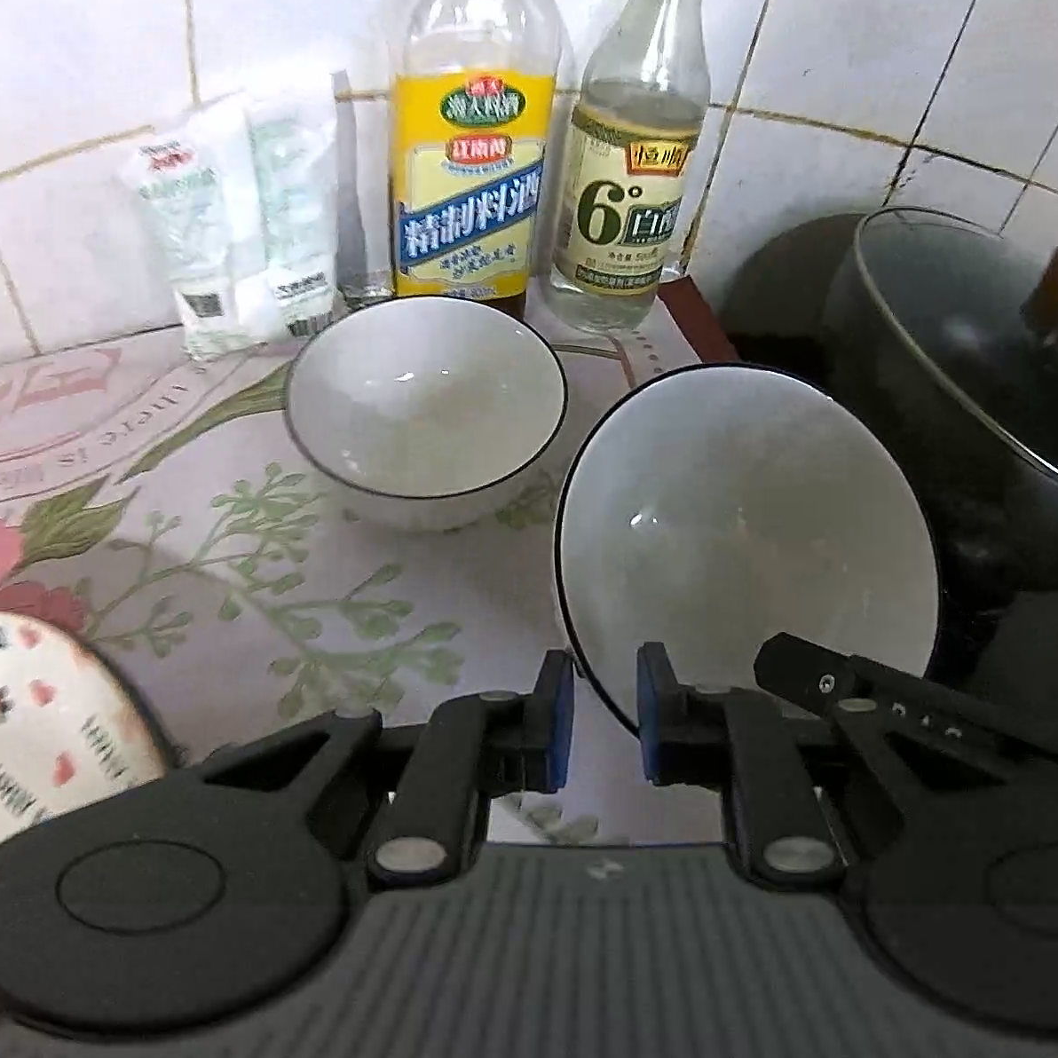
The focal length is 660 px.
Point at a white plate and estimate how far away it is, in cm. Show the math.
Location: (728, 508)
Edges: (708, 366), (759, 647)
Apparent span = sqrt((759 - 708)^2 + (647 - 366)^2) = 286 px
Real span: about 9.1 cm
Distance = focal length * real span / apparent span = 660 * 9.1 / 286 = 21.0 cm
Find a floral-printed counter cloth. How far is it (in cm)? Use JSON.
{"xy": [127, 495], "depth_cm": 27.0}
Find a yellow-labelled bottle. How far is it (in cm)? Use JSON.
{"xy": [477, 63], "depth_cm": 23.8}
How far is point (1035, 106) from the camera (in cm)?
36.3
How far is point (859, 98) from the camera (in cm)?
34.8
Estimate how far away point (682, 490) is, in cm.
21.1
